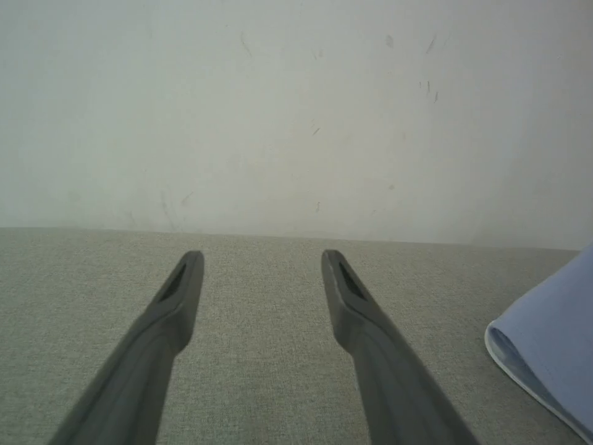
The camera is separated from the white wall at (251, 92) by 42.9 cm.
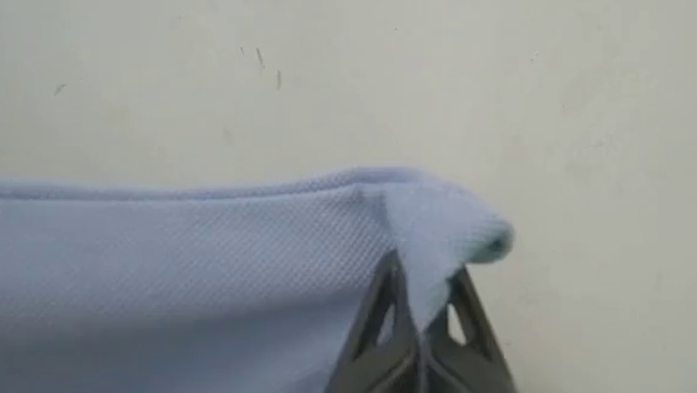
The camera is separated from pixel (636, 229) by 49.6 cm.
